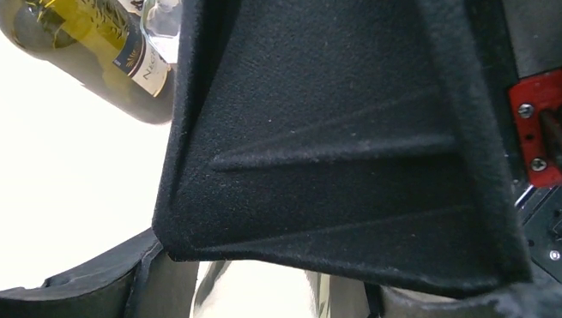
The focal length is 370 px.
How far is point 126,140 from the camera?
1.393 ft

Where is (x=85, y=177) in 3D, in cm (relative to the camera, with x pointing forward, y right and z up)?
(42.0, -22.3, -2.1)

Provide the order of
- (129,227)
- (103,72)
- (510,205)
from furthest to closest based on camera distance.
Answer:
(129,227)
(103,72)
(510,205)

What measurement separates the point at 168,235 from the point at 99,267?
0.052ft

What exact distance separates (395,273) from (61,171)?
0.46 m

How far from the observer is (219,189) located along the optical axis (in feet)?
0.25

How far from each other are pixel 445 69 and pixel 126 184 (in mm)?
424

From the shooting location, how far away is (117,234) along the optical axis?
40.6cm

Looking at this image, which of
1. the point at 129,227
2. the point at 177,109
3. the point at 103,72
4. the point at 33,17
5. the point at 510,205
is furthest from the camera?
the point at 129,227

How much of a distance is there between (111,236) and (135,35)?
0.740 feet

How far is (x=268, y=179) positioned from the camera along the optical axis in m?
0.07

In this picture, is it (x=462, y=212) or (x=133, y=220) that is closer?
(x=462, y=212)

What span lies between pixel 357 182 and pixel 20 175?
0.48 metres

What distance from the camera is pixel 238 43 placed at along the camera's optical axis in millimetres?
61

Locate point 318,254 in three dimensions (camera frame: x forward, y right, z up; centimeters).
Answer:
(6.9, 0.7, -1.7)

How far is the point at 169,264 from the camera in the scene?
85mm

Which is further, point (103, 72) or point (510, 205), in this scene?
point (103, 72)

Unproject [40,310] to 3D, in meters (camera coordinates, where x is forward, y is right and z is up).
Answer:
(0.042, -0.027, -0.017)

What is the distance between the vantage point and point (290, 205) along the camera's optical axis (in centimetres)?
7.1

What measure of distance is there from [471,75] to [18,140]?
517mm

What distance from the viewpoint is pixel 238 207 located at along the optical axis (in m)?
0.08

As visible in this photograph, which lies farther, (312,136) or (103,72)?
(103,72)

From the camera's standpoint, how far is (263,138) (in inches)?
2.64
